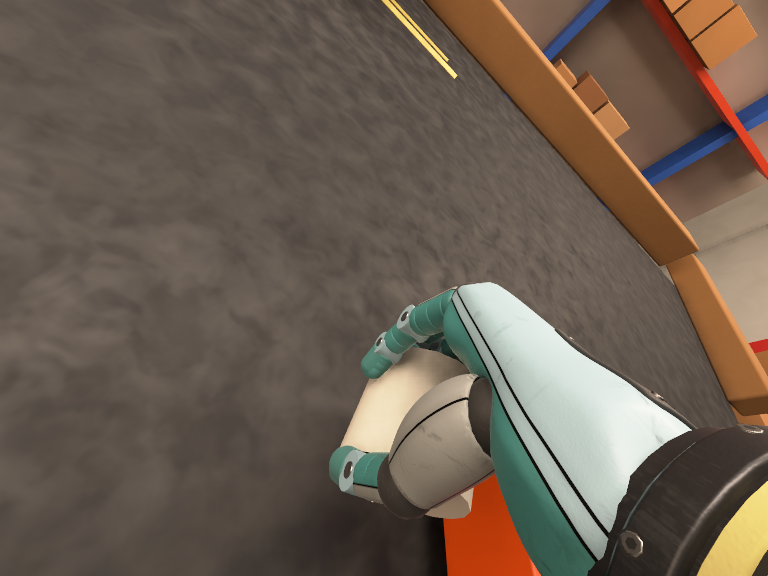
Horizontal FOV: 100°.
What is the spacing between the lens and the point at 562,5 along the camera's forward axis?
80.95 inches

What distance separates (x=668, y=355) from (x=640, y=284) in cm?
30.6

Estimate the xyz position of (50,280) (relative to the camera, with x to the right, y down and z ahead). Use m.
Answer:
(-0.228, -0.005, 0.221)

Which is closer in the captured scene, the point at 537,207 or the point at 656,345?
the point at 537,207

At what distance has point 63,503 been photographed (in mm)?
182

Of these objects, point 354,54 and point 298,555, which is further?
point 354,54

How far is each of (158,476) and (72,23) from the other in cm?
42.8

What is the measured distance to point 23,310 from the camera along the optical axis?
8.15 inches

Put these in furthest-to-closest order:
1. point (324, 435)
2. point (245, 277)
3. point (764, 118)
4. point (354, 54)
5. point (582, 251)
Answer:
point (764, 118)
point (582, 251)
point (354, 54)
point (245, 277)
point (324, 435)

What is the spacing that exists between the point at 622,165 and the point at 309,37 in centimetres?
135.5

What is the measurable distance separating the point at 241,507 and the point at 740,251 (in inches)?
179.98

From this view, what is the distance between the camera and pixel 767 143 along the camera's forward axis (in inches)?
86.38

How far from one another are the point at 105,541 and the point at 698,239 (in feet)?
15.393

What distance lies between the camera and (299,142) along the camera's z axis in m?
0.436

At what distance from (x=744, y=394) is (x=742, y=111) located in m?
2.076

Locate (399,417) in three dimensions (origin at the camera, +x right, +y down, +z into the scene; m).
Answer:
(0.008, 0.067, 0.167)

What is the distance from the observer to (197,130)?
348 mm

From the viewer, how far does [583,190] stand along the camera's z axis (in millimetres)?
1352

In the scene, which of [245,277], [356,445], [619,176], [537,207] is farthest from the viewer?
[619,176]

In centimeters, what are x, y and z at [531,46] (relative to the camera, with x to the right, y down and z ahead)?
(53.8, -88.0, 118.0)

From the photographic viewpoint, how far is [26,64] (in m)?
0.275

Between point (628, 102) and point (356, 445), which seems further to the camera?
point (628, 102)

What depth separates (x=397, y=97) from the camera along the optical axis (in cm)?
68.5
